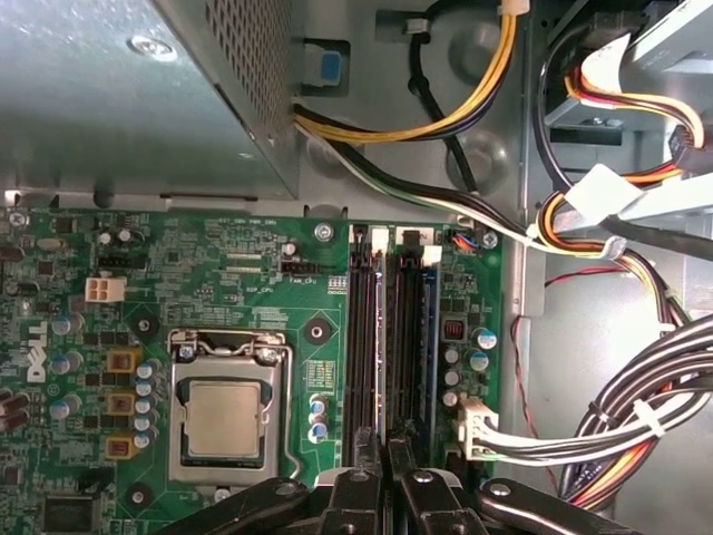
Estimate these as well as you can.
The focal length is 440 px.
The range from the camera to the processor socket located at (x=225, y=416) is 187 mm.
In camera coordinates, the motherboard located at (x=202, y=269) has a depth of 193 mm.
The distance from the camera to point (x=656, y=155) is 202 mm.
